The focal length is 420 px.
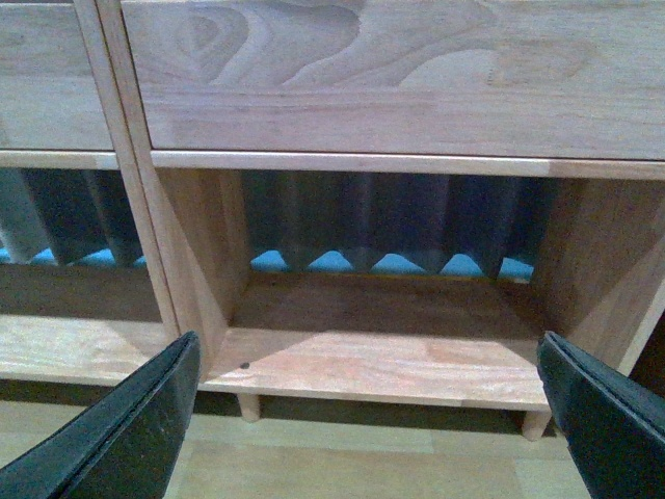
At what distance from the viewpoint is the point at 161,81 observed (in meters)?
0.371

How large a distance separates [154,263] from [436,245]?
0.520 meters

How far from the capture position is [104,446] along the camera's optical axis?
0.216ft

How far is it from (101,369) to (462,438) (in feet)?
2.008

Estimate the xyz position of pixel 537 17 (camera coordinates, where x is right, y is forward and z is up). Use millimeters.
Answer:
(159, 319, 185)

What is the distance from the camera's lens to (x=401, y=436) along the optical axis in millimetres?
709

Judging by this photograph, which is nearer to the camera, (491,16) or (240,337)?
(491,16)

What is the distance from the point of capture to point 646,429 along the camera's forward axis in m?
0.070

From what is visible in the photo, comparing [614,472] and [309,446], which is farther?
[309,446]

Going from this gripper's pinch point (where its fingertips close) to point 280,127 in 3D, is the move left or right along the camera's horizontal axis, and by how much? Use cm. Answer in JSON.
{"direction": "left", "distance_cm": 5.7}

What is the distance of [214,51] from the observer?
1.159ft

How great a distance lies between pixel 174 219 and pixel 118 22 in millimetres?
199

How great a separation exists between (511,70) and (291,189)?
0.493m

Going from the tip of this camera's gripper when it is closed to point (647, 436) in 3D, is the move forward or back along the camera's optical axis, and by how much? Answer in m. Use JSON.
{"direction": "back", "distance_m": 0.031}

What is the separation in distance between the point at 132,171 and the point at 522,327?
2.140 feet

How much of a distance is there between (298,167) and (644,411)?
0.363m

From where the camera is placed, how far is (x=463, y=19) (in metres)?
0.323

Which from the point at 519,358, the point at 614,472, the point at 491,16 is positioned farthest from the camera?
the point at 519,358

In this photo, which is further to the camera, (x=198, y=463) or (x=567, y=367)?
(x=198, y=463)

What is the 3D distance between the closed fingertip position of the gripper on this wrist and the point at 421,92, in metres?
0.310

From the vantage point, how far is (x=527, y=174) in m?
0.390

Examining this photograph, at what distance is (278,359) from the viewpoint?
2.171 ft

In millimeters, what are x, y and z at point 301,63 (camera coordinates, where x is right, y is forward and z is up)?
(-26, 352, 163)

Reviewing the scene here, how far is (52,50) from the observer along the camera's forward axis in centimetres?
36.7

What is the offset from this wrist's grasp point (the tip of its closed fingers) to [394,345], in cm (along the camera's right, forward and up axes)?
(9.4, 58.6, -12.9)

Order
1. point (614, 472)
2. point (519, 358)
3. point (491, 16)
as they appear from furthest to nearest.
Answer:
point (519, 358)
point (491, 16)
point (614, 472)

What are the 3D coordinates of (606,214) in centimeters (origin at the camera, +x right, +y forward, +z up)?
(35.6, 53.3, 5.2)
